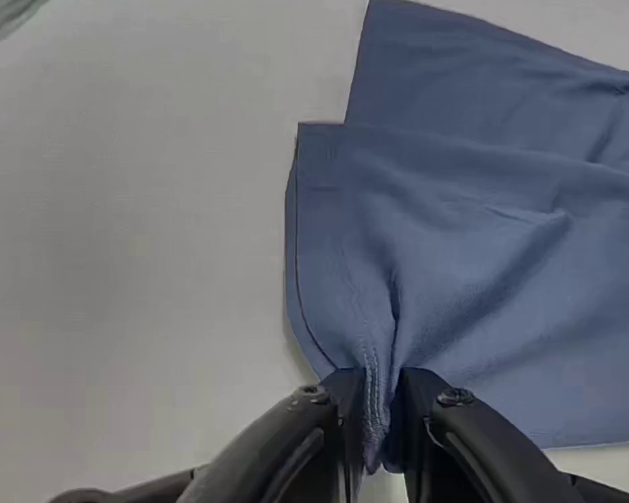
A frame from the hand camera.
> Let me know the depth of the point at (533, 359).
146 mm
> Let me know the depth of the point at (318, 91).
223 mm
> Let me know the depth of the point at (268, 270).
173 mm
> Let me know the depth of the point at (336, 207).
176 mm
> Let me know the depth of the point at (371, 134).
195 mm
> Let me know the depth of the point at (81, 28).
266 mm
